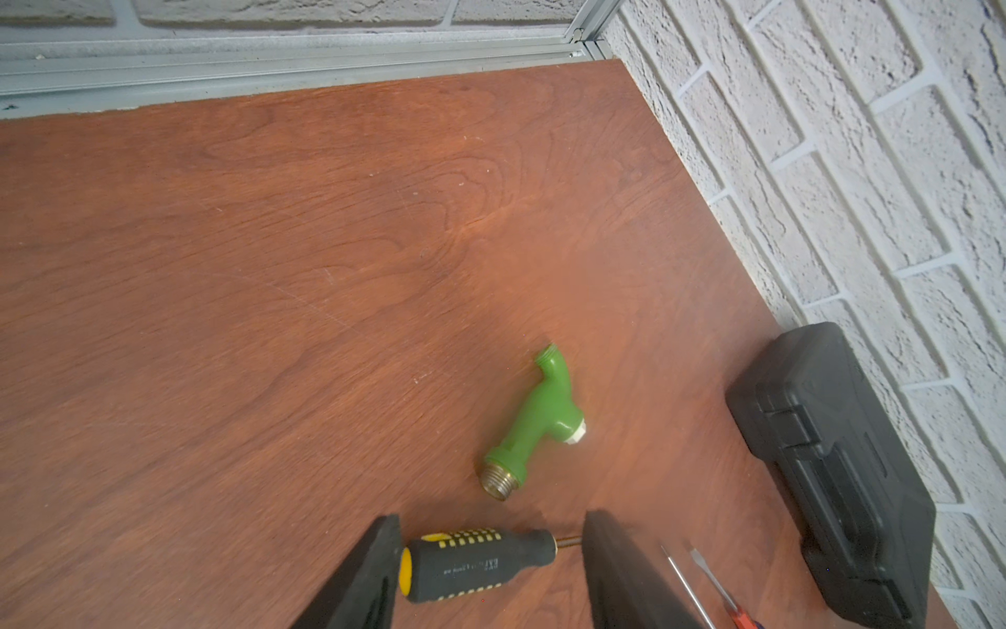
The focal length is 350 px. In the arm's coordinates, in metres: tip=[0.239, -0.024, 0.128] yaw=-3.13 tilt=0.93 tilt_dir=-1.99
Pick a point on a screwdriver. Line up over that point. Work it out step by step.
Screwdriver: at (466, 562)
Going straight down, the gripper lands at: (387, 488)
Offset right in the picture: about 0.037 m
Offset up in the picture: about -0.032 m
Picture right, in the arm's axes = (cos(yaw), sin(yaw)) = (cos(-3.13), sin(-3.13)) = (-1.000, -0.012)
Picture up, in the arm's axes = (-sin(yaw), cos(yaw)) = (0.012, -1.000)
Move = offset right * picture right + offset up * picture up = 0.037 * (-1.000, -0.012) + (-0.032) * (0.012, -1.000) = (-0.037, 0.032) m
Target = tip + move = (0.239, -0.024) + (-0.037, 0.032) = (0.202, 0.008) m
Distance to move = sqrt((-0.037)^2 + 0.032^2) = 0.049 m
Already lined up (within 0.02 m)? 0.049 >= 0.02, so no
